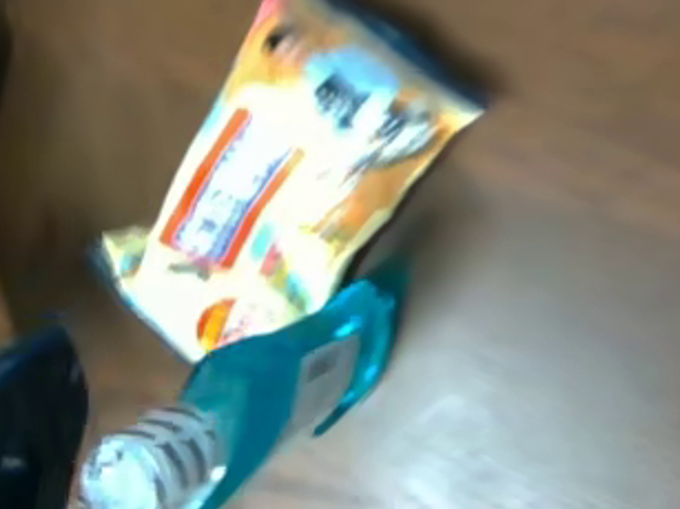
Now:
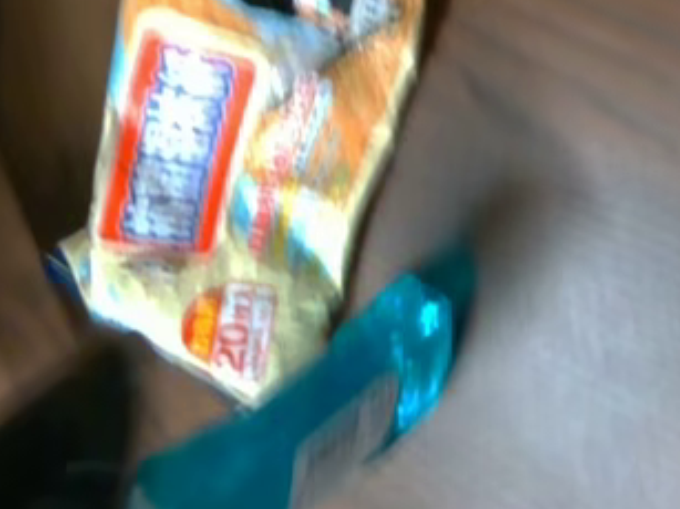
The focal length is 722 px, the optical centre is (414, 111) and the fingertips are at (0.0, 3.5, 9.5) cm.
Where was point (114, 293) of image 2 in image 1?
[151, 286]
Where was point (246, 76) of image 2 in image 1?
[299, 153]
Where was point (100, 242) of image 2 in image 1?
[155, 244]
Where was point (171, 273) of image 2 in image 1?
[201, 279]
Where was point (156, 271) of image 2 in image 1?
[191, 275]
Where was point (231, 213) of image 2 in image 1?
[253, 245]
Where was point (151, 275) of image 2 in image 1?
[186, 278]
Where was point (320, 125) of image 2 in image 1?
[339, 200]
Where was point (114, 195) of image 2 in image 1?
[178, 211]
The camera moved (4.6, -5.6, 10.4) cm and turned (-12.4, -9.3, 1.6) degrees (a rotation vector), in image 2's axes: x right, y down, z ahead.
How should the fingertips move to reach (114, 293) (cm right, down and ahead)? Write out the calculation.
Match in image 1: (151, 286)
Lens distortion: small
With the camera's turn undone = (151, 286) rotated by (12.4, 9.3, -1.6) degrees = (286, 127)
Disparity in x = 286 - 114 = 172 px
Pixels from centre = 286 - 414 = -128 px
Depth = (focal length · move right - pixels from centre · move ahead) / disparity = (722 · 4.6 - (-128) · 10.4) / 172 = (3321.2 - (-1331.2)) / 172 = 4652.4 / 172 = 27.0 cm
Right of the camera = (x - centre x) · depth / focal length = (114 - 414) · 27.0 / 722 = -11.2 cm
Down from the camera = (y - centre y) · depth / focal length = (293 - 111) · 27.0 / 722 = 6.8 cm
From the fingertips = (right, down, depth) - fingertips = (-11.2, 6.8, 27.0) - (0.0, 3.5, 9.5) = (-11.2, 3.3, 17.5) cm
Between the fingers? no
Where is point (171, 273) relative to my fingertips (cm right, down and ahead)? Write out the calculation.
Match in image 1: (201, 279)
Lens distortion: small
With the camera's turn undone = (201, 279) rotated by (12.4, 9.3, -1.6) degrees = (330, 121)
Disparity in x = 330 - 171 = 159 px
Pixels from centre = 330 - 414 = -84 px
Depth = (focal length · move right - pixels from centre · move ahead) / disparity = (722 · 4.6 - (-84) · 10.4) / 159 = (3321.2 - (-873.6)) / 159 = 4194.8 / 159 = 26.4 cm
Right of the camera = (x - centre x) · depth / focal length = (171 - 414) · 26.4 / 722 = -8.9 cm
Down from the camera = (y - centre y) · depth / focal length = (273 - 111) · 26.4 / 722 = 5.9 cm
From the fingertips = (right, down, depth) - fingertips = (-8.9, 5.9, 26.4) - (0.0, 3.5, 9.5) = (-8.9, 2.4, 16.9) cm
Between the fingers? no
